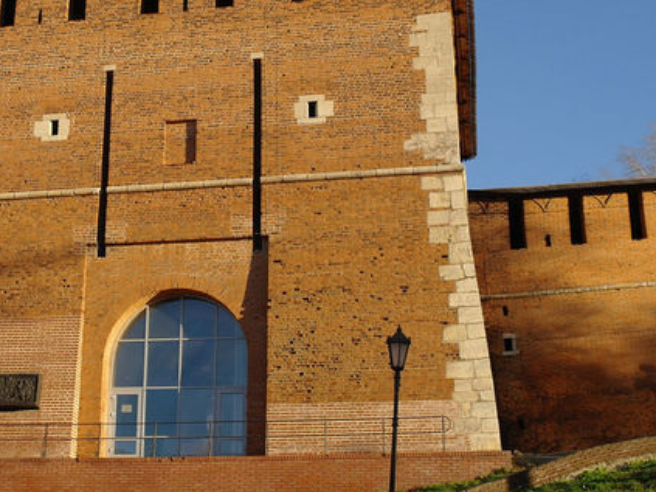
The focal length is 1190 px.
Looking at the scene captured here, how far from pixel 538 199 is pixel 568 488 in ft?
33.7

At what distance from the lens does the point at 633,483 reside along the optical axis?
13.7m

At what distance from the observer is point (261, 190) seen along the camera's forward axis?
58.6 ft

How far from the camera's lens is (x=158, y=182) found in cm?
1809

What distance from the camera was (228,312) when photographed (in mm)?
17635

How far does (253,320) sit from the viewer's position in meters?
17.3

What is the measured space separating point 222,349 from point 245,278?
110 centimetres

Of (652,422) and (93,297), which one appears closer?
(93,297)

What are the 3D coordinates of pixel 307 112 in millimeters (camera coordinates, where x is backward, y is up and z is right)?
(-18263, 2055, -311)

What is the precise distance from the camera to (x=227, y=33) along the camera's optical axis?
1893cm

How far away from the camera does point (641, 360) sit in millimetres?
21814

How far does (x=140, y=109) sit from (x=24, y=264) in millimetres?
3068

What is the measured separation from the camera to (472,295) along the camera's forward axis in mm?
16740

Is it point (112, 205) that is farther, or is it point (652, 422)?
point (652, 422)

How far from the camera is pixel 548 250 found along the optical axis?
22.9 metres

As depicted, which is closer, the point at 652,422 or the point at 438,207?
the point at 438,207

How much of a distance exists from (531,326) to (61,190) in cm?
937

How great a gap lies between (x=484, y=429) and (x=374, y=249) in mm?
2966

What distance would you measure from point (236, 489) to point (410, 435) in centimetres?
245

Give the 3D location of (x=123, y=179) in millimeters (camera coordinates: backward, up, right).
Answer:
(-18153, 1029, -3163)

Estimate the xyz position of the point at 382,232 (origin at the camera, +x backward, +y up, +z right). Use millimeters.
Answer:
(-17283, 207, 772)
